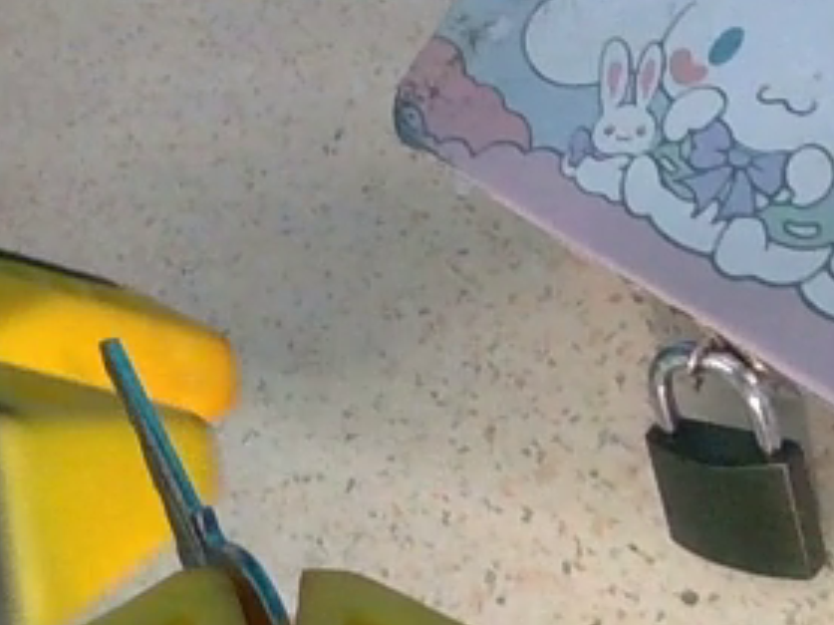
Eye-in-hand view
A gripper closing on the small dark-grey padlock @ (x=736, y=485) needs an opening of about 30mm.
